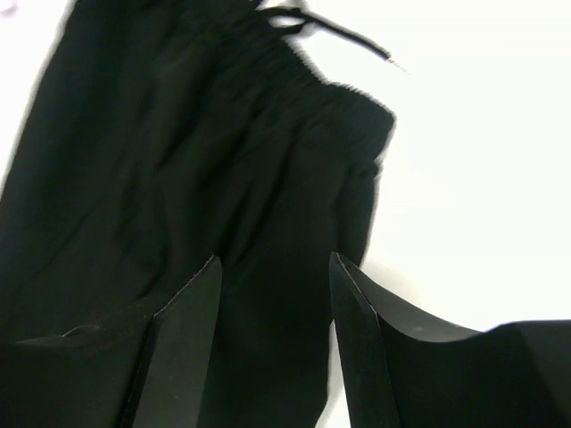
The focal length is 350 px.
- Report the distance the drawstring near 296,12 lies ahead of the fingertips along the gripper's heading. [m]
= 0.162
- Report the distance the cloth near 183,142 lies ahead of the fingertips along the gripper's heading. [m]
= 0.108
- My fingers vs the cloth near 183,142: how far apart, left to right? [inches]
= left by 2.6
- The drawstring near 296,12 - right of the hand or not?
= Yes.
